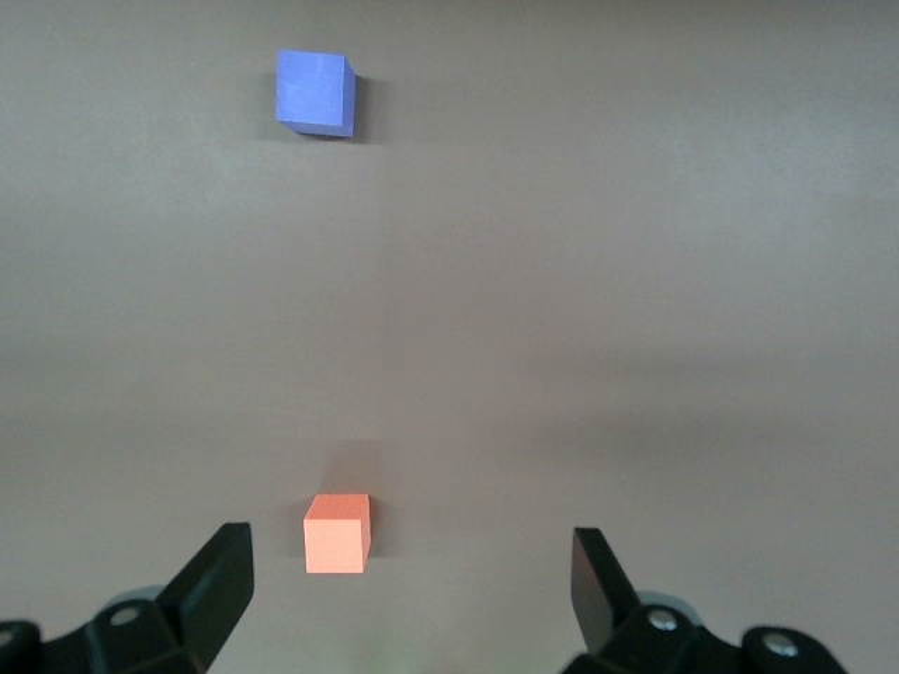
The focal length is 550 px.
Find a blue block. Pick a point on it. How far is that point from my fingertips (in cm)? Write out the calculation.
Where the fingertips would meet: pixel (417, 537), depth: about 16.4 cm
Blue block: pixel (316, 83), depth: about 48.1 cm
Ahead = object depth - fingertip depth = 48.1 - 16.4 = 31.7 cm
Right of the fingertips: about -11.1 cm
Down from the fingertips: about -28.8 cm
Total distance = sqrt(ahead^2 + right^2 + down^2) = sqrt(31.7^2 + (-11.1)^2 + (-28.8)^2) = 44.2 cm
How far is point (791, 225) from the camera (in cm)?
57.2
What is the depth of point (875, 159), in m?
0.56
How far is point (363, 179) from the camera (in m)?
0.56
